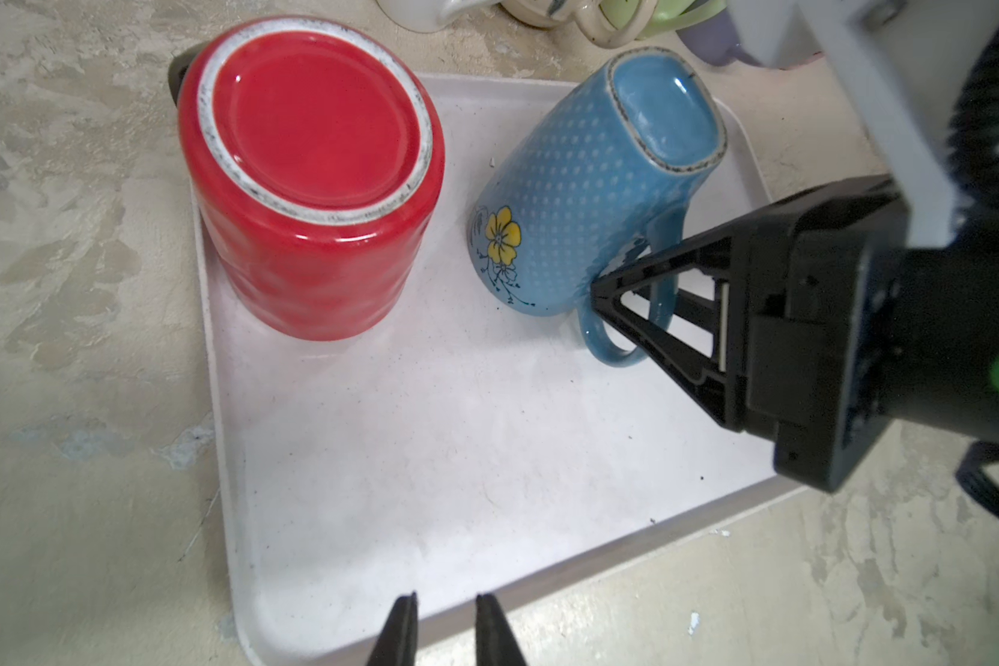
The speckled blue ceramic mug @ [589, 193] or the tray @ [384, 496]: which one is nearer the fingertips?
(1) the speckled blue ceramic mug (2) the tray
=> 2
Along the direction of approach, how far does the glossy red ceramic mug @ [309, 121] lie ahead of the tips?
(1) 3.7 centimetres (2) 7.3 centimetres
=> 2
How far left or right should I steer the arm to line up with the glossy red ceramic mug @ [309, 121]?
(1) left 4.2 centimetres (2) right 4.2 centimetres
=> 1
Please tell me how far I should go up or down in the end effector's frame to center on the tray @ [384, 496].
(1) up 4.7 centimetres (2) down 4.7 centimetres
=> 2
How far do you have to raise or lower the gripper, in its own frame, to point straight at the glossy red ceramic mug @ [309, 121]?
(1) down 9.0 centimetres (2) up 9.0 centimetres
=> 2
